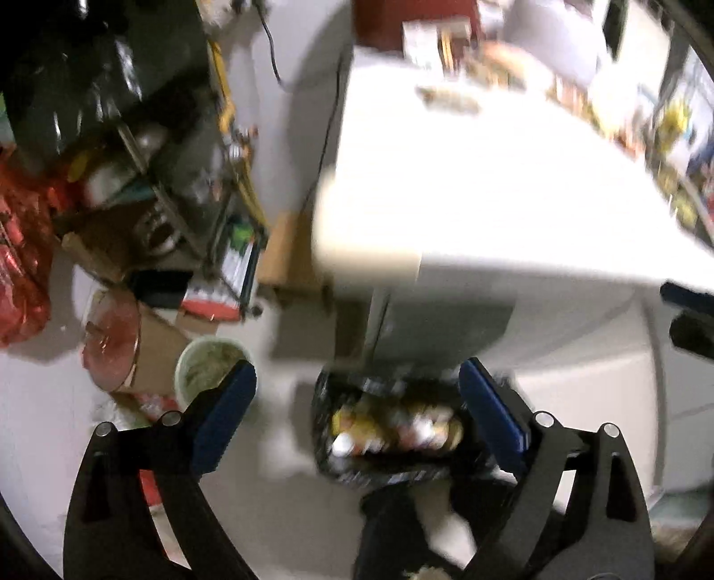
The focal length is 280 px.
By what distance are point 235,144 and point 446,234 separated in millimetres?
624

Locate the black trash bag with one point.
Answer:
(393, 446)

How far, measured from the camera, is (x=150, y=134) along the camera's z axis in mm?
374

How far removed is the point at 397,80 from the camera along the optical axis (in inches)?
9.78

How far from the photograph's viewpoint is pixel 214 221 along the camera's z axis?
0.65m

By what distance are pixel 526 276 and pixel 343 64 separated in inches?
23.82

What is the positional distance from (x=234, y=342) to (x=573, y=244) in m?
0.87

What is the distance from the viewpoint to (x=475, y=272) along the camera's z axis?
0.15 m

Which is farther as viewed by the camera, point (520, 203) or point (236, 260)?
point (236, 260)

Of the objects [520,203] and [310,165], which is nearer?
[520,203]

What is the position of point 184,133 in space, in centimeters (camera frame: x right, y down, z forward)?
(-36.7, -33.0, 41.9)

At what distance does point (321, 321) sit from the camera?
0.94 meters

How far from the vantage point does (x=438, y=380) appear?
47.4 centimetres

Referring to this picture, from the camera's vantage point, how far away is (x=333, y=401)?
1.615 feet

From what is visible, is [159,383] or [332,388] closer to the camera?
[332,388]

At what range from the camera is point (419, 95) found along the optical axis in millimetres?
230

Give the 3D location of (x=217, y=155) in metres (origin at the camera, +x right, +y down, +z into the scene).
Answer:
(-0.393, -0.376, 0.623)

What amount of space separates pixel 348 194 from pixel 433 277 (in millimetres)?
69
